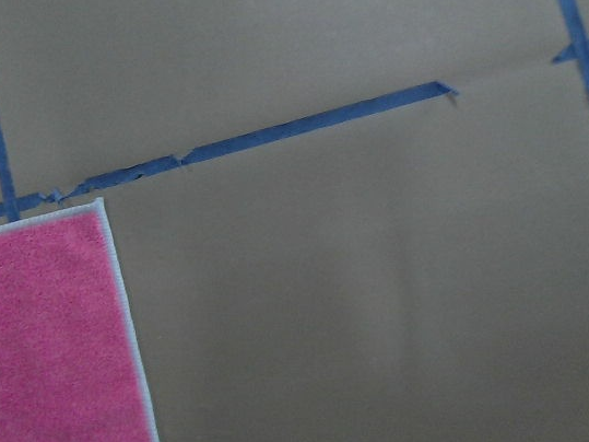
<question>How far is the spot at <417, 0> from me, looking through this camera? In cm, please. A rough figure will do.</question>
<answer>33cm.</answer>
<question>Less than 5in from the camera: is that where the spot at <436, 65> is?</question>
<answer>No.</answer>
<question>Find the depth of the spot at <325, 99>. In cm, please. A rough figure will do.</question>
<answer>33cm.</answer>
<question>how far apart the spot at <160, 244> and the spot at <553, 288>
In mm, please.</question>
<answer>256mm.</answer>
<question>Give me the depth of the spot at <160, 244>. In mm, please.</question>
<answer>348mm.</answer>
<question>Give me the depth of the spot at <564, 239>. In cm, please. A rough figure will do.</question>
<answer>31cm.</answer>
